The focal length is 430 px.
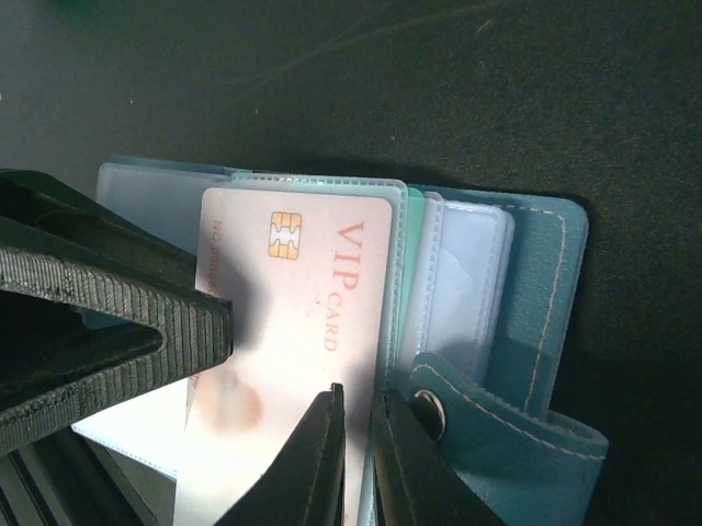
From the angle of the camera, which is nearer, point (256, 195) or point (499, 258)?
point (499, 258)

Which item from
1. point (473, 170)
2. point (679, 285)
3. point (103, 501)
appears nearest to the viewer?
point (679, 285)

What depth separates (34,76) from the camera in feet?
0.781

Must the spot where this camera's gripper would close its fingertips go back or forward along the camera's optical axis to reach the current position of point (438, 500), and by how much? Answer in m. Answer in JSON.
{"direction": "back", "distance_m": 0.043}

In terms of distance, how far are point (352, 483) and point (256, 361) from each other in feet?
0.119

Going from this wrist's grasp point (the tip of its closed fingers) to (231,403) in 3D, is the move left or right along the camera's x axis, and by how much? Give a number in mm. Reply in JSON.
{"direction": "left", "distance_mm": 32}

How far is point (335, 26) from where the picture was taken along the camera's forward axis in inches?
4.69

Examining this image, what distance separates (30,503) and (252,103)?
0.737 feet

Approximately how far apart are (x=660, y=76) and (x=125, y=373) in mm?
125

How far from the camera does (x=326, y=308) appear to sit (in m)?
0.097

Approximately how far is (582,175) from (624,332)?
31 millimetres

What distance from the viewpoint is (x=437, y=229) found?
8.8 cm

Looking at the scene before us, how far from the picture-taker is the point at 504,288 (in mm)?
87

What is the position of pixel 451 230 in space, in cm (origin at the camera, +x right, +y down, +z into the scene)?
(2.1, -0.7, 8.7)

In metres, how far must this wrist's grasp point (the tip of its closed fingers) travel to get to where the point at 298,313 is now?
0.026

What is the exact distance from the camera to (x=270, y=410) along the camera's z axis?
0.104 metres

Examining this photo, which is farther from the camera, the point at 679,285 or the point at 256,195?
the point at 256,195

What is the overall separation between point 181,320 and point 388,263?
0.049 meters

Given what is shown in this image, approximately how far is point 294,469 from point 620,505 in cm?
6.1

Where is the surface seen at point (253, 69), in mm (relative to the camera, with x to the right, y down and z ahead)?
(-30, -62, 137)

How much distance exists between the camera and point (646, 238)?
0.251 ft

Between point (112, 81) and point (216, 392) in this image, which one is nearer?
point (216, 392)

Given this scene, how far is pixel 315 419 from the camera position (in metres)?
0.077

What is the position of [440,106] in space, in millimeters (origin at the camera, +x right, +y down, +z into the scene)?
(22, -37, 100)

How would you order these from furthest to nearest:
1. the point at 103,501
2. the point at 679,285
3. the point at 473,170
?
the point at 103,501
the point at 473,170
the point at 679,285

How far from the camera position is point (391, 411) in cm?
7.9

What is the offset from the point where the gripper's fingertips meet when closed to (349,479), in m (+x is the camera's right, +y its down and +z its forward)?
(-0.002, 0.014, -0.001)
